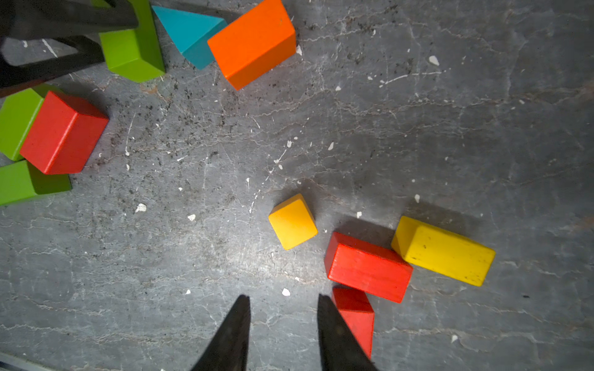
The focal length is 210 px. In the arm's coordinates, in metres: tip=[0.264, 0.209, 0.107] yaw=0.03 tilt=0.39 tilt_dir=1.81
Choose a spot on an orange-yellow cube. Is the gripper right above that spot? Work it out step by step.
Orange-yellow cube: pixel (292, 221)
Spot straight below the gripper: (297, 248)
Gap right in the image ≈ -0.003 m
Gap up in the image ≈ 0.019 m
Image right, in the arm's axes = (cos(yaw), sin(yaw)) = (cos(0.03), sin(0.03)) = (1.000, 0.030)
Image up, in the arm's axes = (-sin(yaw), cos(yaw)) = (-0.030, 1.000)
Move = gap right × image right + gap up × image up = -0.003 × (1.000, 0.030) + 0.019 × (-0.030, 1.000) = (-0.004, 0.019) m
New position = tip + move = (0.264, 0.209) + (-0.004, 0.019) = (0.260, 0.228) m
Length of the move = √((-0.004)² + 0.019²) = 0.019 m
Lined up (within 0.02 m)? 0.019 < 0.02, so yes
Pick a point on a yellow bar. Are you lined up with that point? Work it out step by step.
Yellow bar: pixel (443, 250)
Spot straight below the gripper: (297, 248)
Gap right in the image ≈ 0.109 m
Gap up in the image ≈ 0.001 m
Image right, in the arm's axes = (cos(yaw), sin(yaw)) = (cos(0.03), sin(0.03)) = (1.000, 0.030)
Image up, in the arm's axes = (-sin(yaw), cos(yaw)) = (-0.030, 1.000)
Move = gap right × image right + gap up × image up = 0.109 × (1.000, 0.030) + 0.001 × (-0.030, 1.000) = (0.109, 0.004) m
New position = tip + move = (0.264, 0.209) + (0.109, 0.004) = (0.373, 0.213) m
Length of the move = √(0.109² + 0.004²) = 0.109 m
Lined up (within 0.02 m)? 0.109 ≥ 0.02, so no
